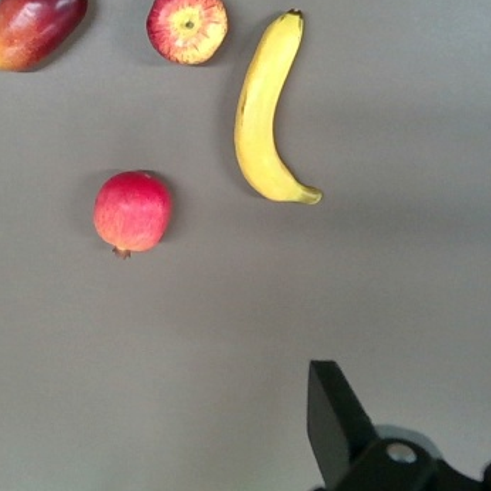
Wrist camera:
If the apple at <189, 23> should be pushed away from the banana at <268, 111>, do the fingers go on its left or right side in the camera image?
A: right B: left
A

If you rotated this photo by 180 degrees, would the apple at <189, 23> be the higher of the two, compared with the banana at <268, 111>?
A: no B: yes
A

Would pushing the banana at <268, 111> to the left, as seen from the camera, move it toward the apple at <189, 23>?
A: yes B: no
A

